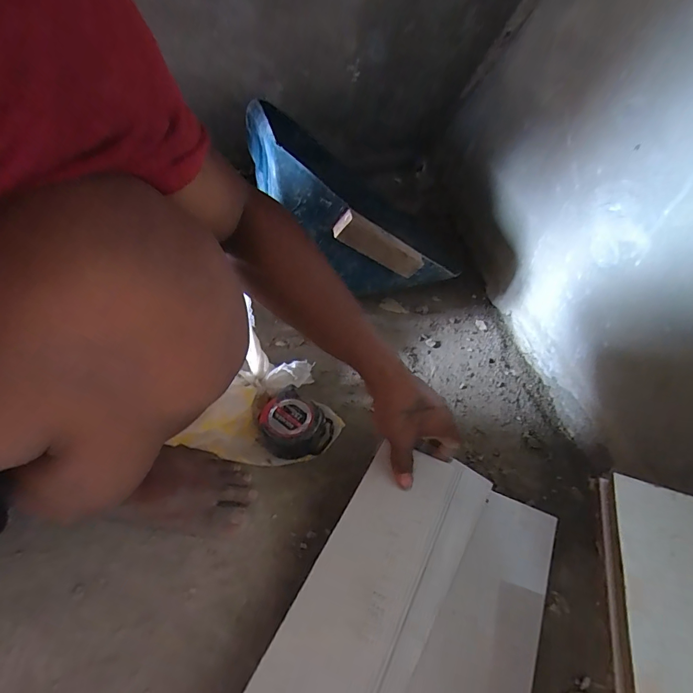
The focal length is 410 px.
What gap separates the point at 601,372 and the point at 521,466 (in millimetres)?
147

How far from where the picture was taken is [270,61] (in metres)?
0.605

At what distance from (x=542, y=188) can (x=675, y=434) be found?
1.217 feet

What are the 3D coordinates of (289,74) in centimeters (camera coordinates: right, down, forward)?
(-8.9, -42.2, 63.9)

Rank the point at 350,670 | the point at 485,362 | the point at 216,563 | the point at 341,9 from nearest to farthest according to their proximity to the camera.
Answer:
the point at 350,670, the point at 216,563, the point at 341,9, the point at 485,362

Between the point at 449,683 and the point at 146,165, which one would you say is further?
the point at 449,683

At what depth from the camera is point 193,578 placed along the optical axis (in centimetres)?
41.5

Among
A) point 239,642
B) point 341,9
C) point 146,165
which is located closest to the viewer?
point 146,165

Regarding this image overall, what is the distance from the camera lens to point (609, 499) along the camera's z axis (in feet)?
0.969

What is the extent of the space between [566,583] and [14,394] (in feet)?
1.631

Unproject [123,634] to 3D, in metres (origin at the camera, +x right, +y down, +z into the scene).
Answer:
(-0.208, 0.268, 0.383)

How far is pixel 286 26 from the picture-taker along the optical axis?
539mm

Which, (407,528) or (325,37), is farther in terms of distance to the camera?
(325,37)

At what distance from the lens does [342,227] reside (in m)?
0.543

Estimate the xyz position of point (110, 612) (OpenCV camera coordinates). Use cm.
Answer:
(-22.6, 25.4, 39.4)

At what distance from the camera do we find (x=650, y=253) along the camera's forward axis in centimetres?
40.1

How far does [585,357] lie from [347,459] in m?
0.324

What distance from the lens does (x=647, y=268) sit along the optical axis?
1.348ft

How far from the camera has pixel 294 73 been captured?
0.636 meters

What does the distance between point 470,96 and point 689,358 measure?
61.0cm

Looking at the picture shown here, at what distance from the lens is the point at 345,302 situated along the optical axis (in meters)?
0.357

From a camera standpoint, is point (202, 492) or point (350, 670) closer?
point (350, 670)

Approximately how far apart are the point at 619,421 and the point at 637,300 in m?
0.141
